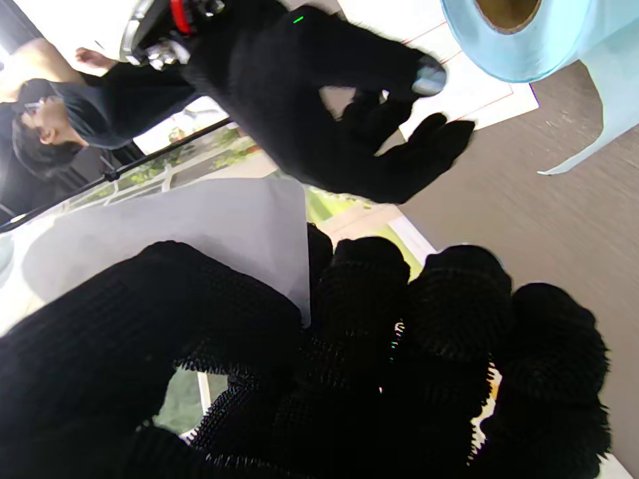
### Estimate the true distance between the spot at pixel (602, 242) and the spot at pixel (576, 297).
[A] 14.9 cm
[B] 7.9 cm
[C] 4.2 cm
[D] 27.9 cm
[B] 7.9 cm

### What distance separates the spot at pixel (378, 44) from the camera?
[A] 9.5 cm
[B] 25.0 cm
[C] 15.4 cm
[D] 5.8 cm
[C] 15.4 cm

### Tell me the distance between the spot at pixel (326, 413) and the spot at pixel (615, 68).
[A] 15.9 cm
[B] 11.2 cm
[A] 15.9 cm

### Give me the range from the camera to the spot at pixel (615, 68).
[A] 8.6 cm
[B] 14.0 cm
[B] 14.0 cm

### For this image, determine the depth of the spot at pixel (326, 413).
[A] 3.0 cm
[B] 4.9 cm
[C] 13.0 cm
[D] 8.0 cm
[D] 8.0 cm

